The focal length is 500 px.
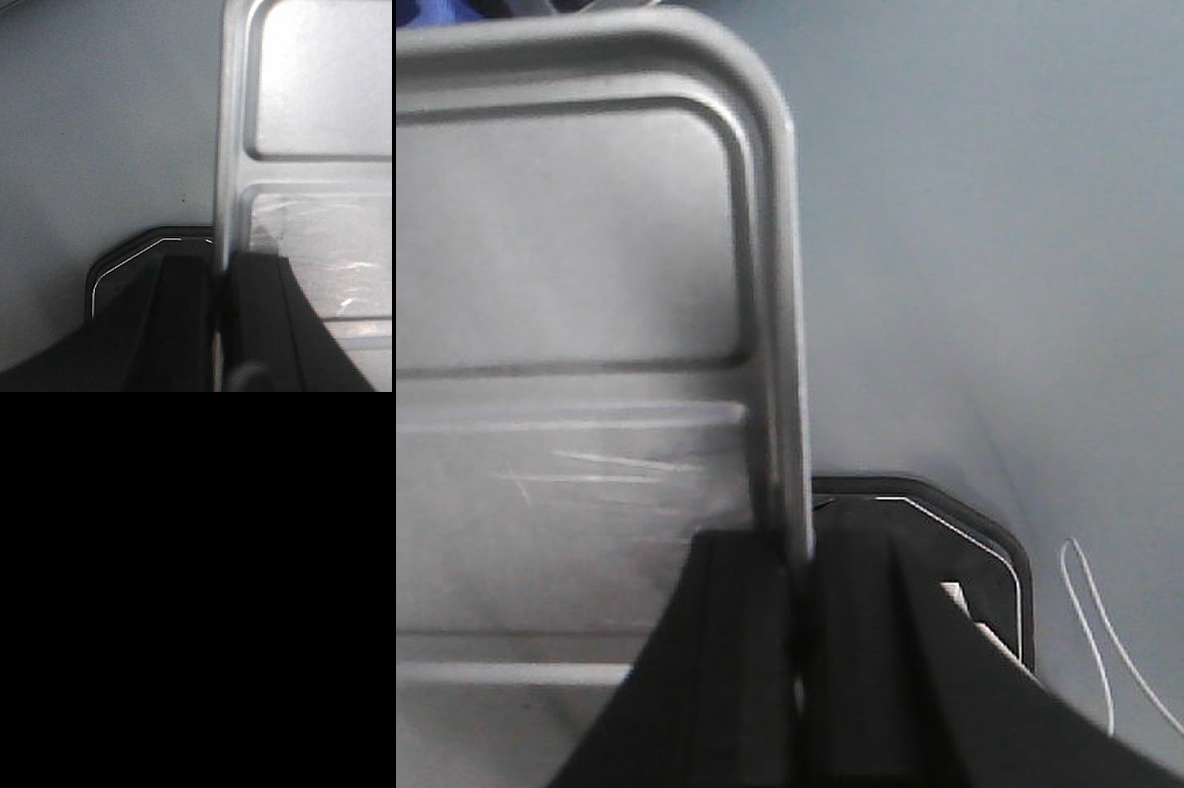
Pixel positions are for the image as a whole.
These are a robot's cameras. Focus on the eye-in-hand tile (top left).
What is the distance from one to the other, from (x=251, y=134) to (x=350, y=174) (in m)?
0.044

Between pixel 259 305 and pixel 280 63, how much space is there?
0.182 ft

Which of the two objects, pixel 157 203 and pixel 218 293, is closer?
pixel 218 293

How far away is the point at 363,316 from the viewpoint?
0.159 m

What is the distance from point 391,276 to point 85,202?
85.5 cm

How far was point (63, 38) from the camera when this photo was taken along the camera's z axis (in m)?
0.945

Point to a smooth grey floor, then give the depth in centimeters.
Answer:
[50,166], 96.0 centimeters

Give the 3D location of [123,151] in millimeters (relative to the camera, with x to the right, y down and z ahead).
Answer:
(-138, -87, 971)

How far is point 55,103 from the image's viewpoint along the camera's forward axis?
3.131 ft

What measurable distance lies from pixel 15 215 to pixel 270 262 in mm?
931

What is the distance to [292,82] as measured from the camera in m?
0.115

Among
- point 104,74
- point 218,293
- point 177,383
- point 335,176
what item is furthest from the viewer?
point 104,74

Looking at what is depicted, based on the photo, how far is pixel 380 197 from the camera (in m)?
0.150

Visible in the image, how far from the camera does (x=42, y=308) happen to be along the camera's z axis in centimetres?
97.8

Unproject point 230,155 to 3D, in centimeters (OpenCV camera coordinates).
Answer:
(0.8, -0.9, 11.6)

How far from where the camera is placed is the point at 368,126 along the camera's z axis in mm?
141

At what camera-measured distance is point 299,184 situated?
5.68 inches
